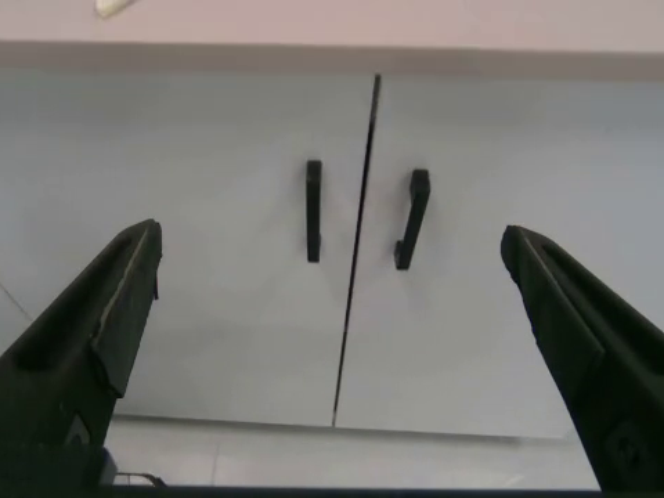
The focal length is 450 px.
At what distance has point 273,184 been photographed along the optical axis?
0.372 m

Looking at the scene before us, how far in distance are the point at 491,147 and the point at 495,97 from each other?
0.144ft

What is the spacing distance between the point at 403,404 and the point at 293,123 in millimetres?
503

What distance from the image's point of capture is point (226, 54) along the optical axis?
10.75 inches

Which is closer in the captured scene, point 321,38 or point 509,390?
point 321,38

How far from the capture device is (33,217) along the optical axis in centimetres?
38.9

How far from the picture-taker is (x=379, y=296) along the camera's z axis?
49.2 centimetres

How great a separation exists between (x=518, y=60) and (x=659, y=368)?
0.842 ft

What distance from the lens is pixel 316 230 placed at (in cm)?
39.0

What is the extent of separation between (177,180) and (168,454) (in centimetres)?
57.7

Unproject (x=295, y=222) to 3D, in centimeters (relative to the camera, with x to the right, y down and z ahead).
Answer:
(-3.4, -2.5, 40.8)

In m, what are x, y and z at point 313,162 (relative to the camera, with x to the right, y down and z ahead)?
(-0.016, -0.068, 0.355)

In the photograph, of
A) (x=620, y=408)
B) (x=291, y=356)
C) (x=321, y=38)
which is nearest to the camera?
(x=620, y=408)

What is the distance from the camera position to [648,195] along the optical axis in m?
0.376

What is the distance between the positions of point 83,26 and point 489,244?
1.197 ft

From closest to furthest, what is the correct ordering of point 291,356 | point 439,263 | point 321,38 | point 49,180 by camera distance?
point 321,38, point 49,180, point 439,263, point 291,356

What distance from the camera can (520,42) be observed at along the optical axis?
0.292m

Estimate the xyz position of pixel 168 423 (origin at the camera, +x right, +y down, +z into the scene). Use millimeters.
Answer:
(-290, 308, 774)

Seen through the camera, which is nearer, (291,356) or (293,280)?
(293,280)

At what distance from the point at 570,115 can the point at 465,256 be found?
158 mm

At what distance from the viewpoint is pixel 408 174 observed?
0.371 m

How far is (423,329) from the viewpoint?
537 millimetres

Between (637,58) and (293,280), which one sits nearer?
(637,58)
